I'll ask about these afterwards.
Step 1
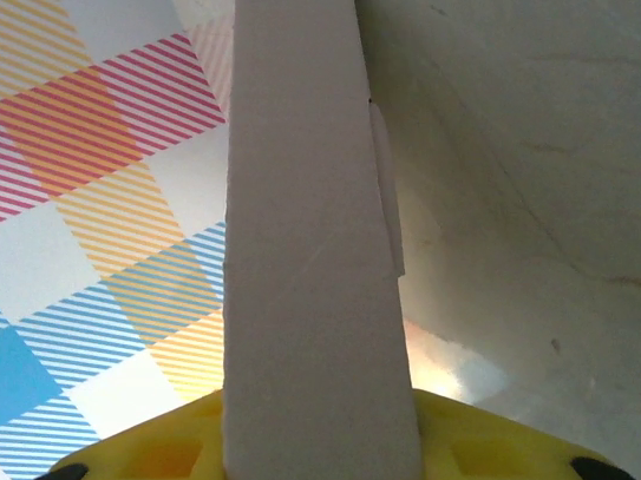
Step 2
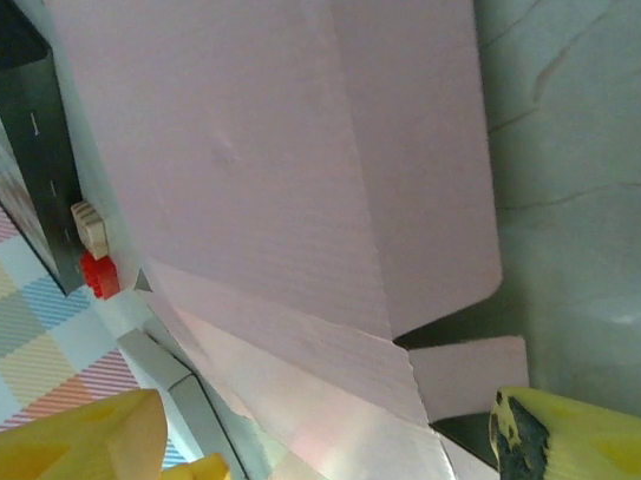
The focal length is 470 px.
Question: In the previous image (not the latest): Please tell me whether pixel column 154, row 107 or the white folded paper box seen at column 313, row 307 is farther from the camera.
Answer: It's pixel column 154, row 107.

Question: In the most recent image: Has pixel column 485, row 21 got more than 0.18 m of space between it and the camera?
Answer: No.

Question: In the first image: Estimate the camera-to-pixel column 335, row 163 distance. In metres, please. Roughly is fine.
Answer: Estimated at 0.08 m.

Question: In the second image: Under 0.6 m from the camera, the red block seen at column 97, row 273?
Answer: Yes.

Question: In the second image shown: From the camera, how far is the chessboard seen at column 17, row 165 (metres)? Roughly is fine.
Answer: Looks like 0.34 m.

